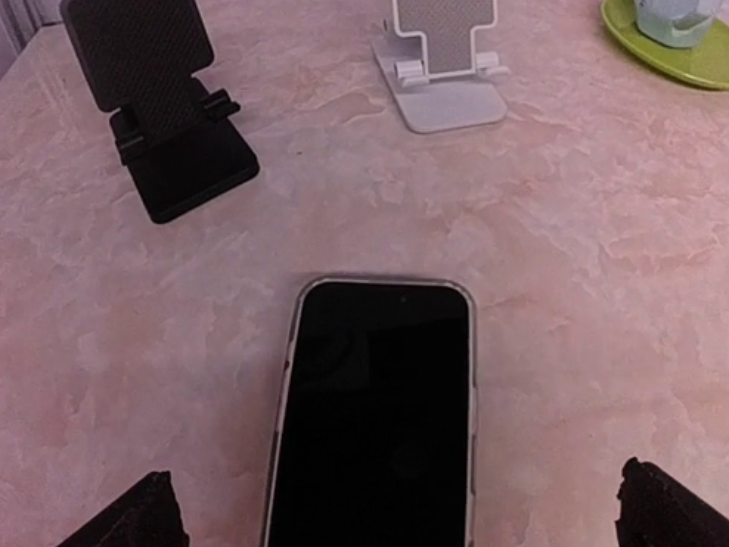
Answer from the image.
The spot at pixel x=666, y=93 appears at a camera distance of 12.9 in.
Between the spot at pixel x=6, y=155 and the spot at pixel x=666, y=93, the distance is 19.6 in.
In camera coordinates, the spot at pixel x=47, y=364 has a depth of 9.0 in.
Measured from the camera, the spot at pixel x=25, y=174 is 12.1 in away.
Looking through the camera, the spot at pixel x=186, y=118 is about 10.4 in away.
